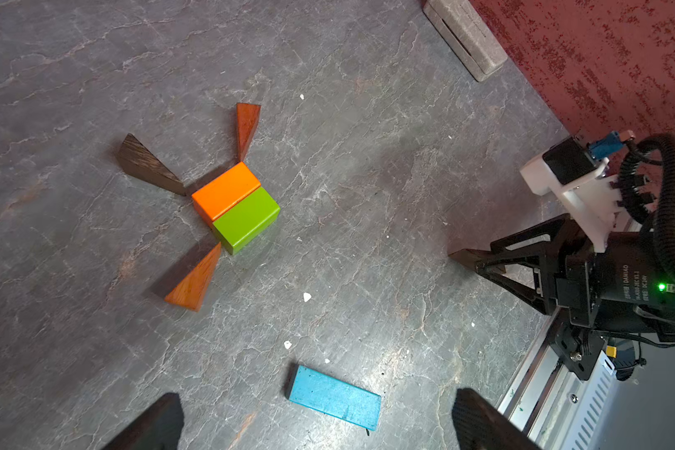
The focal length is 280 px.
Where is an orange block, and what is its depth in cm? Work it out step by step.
Position in the image: (237, 183)
Opposite edges: (199, 213), (249, 170)
Span in pixels = √((249 − 199)² + (213 − 170)²) = 66 px
True span ≈ 6.3 cm
Distance = focal length × true span / span in pixels = 280 × 6.3 / 66 = 26.7 cm
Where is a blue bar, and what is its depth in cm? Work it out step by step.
Position in the image: (319, 392)
Opposite edges: (293, 382), (379, 413)
Span in pixels = √((379 − 293)² + (413 − 382)²) = 91 px
True span ≈ 8.9 cm
Distance = focal length × true span / span in pixels = 280 × 8.9 / 91 = 27.4 cm
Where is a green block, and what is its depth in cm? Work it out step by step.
Position in the image: (239, 225)
Opposite edges: (220, 241), (272, 198)
Span in pixels = √((272 − 220)² + (241 − 198)²) = 67 px
True span ≈ 6.4 cm
Distance = focal length × true span / span in pixels = 280 × 6.4 / 67 = 26.7 cm
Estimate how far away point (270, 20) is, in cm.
38.1
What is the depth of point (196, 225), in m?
0.279
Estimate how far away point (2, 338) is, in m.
0.213
